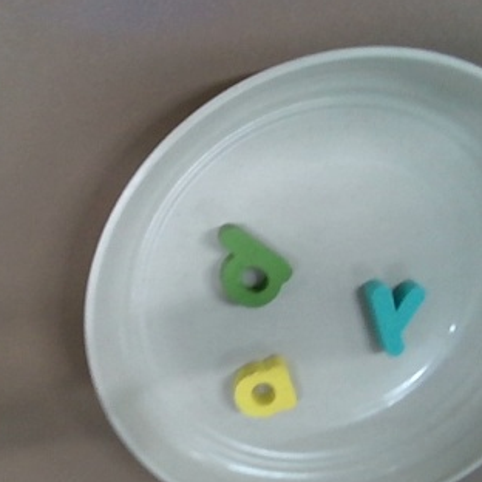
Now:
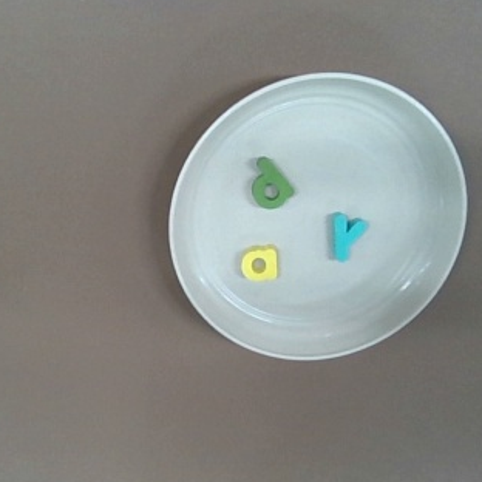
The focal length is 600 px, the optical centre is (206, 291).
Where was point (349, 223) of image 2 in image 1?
[397, 294]
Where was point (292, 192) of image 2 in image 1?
[289, 270]
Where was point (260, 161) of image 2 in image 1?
[223, 233]
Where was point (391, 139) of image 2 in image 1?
[440, 142]
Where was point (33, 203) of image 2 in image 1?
out of view
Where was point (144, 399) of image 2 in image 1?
out of view
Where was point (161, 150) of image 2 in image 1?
[53, 253]
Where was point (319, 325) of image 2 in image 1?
[378, 452]
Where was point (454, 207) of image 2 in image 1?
out of view
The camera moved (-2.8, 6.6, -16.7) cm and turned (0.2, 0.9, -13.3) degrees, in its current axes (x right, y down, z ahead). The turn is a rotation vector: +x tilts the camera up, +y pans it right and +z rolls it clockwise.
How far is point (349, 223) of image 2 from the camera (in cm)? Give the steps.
In image 1: (397, 294)
Lens distortion: small
Corrected for the turn = (397, 294) rotated by (-0.2, -0.9, 13.3) degrees = (381, 339)
Shift in y = 339 - 223 = 116 px
Pixels from centre = 339 - 291 = 48 px
Depth = (focal length · move down - pixels from centre · move ahead) / shift = (600 · 6.6 - 48 · (-16.7)) / 116 = (3960 - (-801.6)) / 116 = 4761.6 / 116 = 41.0 cm
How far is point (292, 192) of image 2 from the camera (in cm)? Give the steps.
In image 1: (289, 270)
Lens distortion: small
Corrected for the turn = (289, 270) rotated by (-0.2, -0.9, 13.3) degrees = (282, 291)
Shift in y = 291 - 192 = 99 px
Pixels from centre = 291 - 291 = 0 px
Depth = (focal length · move down - pixels from centre · move ahead) / shift = (600 · 6.6 - 0 · (-16.7)) / 99 = (3960 - 0) / 99 = 3960 / 99 = 40.0 cm
